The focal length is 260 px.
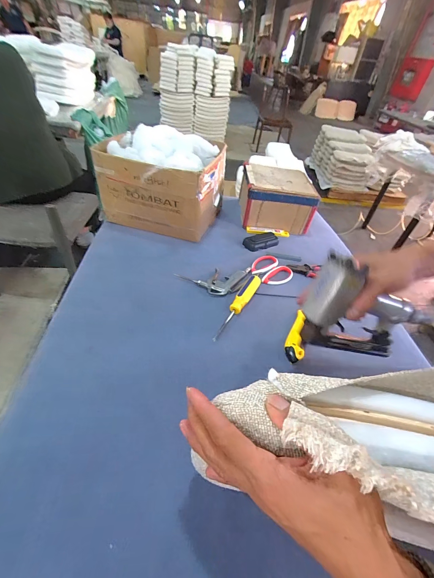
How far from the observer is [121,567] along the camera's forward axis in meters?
0.291

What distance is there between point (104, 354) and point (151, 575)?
0.296m

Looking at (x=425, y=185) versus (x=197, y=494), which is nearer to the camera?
(x=197, y=494)

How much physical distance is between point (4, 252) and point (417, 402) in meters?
2.047

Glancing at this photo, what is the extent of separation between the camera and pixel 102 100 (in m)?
2.032

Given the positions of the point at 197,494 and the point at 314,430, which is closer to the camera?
the point at 314,430

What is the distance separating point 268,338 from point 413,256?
0.912 feet

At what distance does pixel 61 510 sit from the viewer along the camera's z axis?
1.040 ft

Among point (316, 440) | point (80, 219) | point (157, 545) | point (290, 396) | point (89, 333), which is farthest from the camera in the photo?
point (80, 219)

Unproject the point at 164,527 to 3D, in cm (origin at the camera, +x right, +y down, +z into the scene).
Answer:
(-6.2, 28.5, 31.2)

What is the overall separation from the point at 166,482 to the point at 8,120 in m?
1.701

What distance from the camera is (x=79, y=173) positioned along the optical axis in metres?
1.688

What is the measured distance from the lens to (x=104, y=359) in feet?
1.502

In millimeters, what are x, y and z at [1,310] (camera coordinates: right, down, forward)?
(-1145, 112, 1390)

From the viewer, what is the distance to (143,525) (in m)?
0.312

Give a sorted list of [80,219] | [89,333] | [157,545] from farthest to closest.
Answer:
[80,219] > [89,333] > [157,545]

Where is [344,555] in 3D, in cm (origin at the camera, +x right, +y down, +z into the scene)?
(7.5, 15.7, 15.5)

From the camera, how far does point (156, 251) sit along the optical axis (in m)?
0.678

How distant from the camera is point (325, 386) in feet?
0.711

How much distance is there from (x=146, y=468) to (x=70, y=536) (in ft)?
0.331

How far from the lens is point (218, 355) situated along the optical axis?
1.606ft

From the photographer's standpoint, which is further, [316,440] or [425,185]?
[425,185]

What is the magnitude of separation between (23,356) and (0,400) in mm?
208
